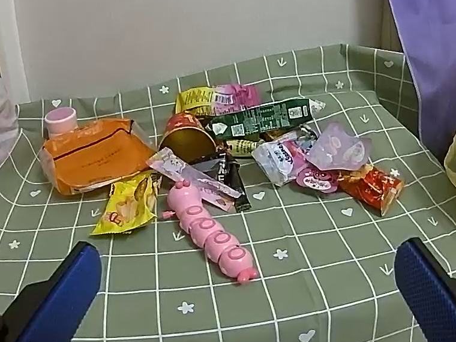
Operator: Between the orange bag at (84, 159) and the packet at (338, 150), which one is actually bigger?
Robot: the orange bag
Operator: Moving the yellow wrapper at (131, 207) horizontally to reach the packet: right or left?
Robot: right
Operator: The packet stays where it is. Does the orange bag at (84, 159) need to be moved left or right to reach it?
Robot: right
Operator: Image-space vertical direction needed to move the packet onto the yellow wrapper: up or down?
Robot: down
